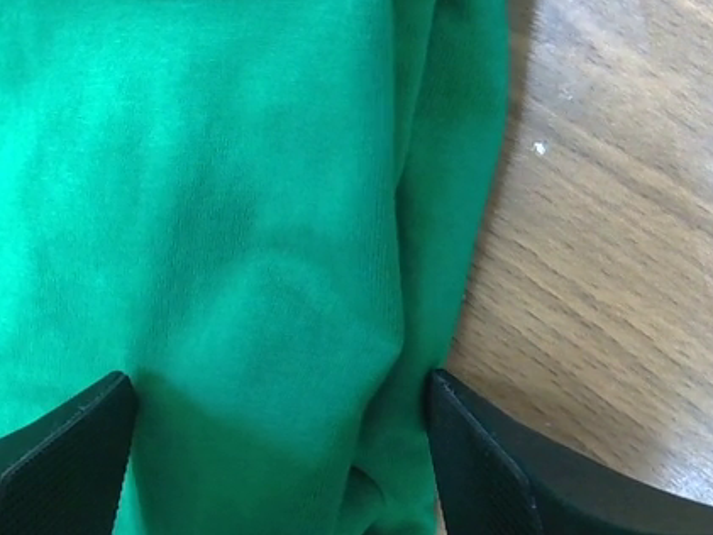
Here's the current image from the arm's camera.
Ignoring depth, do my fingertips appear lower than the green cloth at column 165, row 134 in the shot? yes
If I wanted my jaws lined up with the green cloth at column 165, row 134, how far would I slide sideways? left 0.9 in
